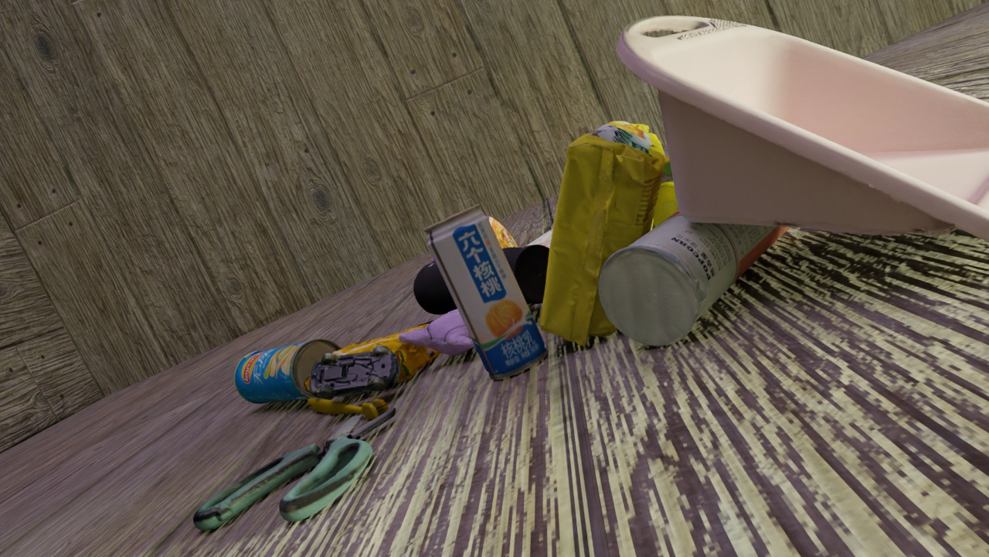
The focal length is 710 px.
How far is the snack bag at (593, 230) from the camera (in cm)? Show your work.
Edges: (624, 121), (580, 345)
Real size across the view ~ 20.0 cm
Size in pixels = sqrt((624 - 580)**2 + (345 - 121)**2) = 228 px
Distance from the camera = focal length * real size / size in pixels = 710 * 20.0 / 228 = 62.3 cm
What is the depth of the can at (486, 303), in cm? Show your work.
Edges: (449, 217), (521, 372)
Real size across the view ~ 13.8 cm
Size in pixels = sqrt((521 - 449)**2 + (372 - 217)**2) = 171 px
Distance from the camera = focal length * real size / size in pixels = 710 * 13.8 / 171 = 57.3 cm
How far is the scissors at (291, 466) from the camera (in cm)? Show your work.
Edges: (193, 521), (396, 411)
Real size across the view ~ 17.5 cm
Size in pixels = sqrt((396 - 193)**2 + (521 - 411)**2) = 231 px
Distance from the camera = focal length * real size / size in pixels = 710 * 17.5 / 231 = 53.8 cm
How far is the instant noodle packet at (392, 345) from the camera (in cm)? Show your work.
Edges: (306, 388), (437, 351)
Real size across the view ~ 14.5 cm
Size in pixels = sqrt((437 - 306)**2 + (388 - 351)**2) = 136 px
Distance from the camera = focal length * real size / size in pixels = 710 * 14.5 / 136 = 75.7 cm
